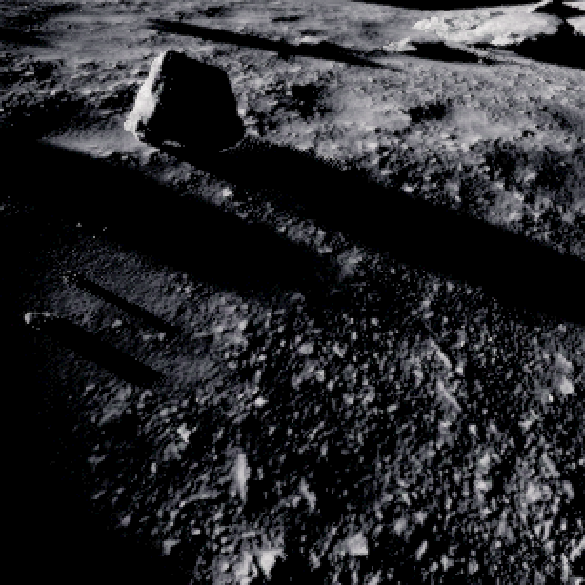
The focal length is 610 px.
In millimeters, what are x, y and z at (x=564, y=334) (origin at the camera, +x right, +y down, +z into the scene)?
(1291, 201, 3088)

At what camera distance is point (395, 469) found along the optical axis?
2338 mm

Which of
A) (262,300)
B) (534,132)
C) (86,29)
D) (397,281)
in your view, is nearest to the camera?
(262,300)

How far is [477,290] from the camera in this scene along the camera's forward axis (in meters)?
3.22

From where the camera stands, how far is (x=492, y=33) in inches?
312

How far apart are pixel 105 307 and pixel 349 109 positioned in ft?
9.85

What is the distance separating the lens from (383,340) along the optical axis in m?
2.83

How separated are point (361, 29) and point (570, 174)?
4.88 metres

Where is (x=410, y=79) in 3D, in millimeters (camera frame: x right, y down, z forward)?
(1119, -2074, 6024)

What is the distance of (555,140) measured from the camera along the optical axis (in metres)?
4.76

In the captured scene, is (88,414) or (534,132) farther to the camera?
(534,132)

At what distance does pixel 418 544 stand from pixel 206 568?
72 cm

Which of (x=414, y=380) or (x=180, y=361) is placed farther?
(x=414, y=380)

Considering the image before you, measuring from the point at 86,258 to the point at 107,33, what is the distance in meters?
4.51

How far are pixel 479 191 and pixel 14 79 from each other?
11.8 feet

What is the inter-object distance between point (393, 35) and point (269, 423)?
23.2ft

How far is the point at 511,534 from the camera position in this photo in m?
2.24

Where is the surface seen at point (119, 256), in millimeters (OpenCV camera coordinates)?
(-858, -175, 2912)

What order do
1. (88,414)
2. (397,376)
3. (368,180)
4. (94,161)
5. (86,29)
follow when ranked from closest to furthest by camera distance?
(88,414) < (397,376) < (94,161) < (368,180) < (86,29)

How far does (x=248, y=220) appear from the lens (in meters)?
3.31

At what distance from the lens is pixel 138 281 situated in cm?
281

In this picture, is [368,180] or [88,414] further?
[368,180]

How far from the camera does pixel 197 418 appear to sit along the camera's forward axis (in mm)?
2327
